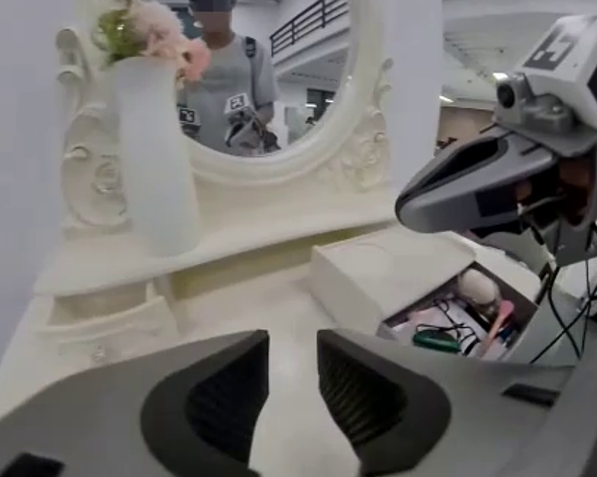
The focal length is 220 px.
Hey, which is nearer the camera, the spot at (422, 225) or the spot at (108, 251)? That's the spot at (422, 225).
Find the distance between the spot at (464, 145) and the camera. The camera is 13 cm from the spot at (464, 145).
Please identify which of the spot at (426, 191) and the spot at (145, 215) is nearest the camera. The spot at (426, 191) is closer.
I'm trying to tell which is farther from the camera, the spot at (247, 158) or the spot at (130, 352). I'd go with the spot at (247, 158).
